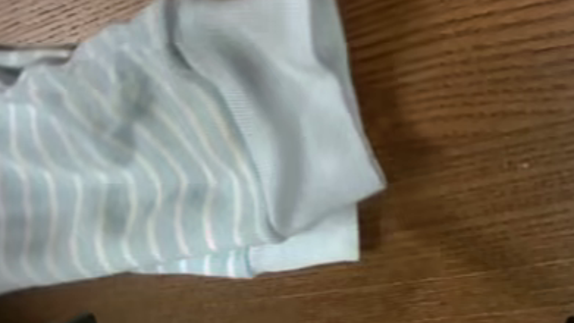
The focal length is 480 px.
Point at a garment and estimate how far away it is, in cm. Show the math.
Location: (156, 151)
Edge pixels: (103, 29), (133, 271)
Apparent size = √((133 − 103)² + (271 − 29)²) = 244 px
Real size ≈ 8.6 cm
Distance = focal length × real size / apparent size = 480 × 8.6 / 244 = 16.9 cm
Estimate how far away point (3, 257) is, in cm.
18.7
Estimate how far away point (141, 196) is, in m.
0.166
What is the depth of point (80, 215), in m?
0.174
